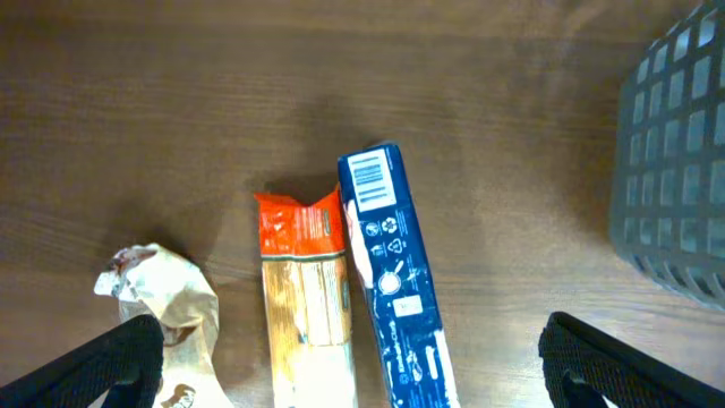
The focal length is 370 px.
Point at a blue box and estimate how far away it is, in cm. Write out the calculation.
Pixel: (386, 238)
Edge pixels: (364, 290), (430, 273)
Size in the image = sqrt((430 - 364)^2 + (290 - 273)^2) = 68 px
Physical size: about 5.5 cm
Depth = focal length * physical size / size in the image = 370 * 5.5 / 68 = 29.9 cm
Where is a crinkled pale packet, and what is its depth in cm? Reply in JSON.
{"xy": [160, 287], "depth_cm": 34.3}
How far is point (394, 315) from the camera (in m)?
0.296
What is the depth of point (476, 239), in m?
0.366
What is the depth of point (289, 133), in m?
0.381
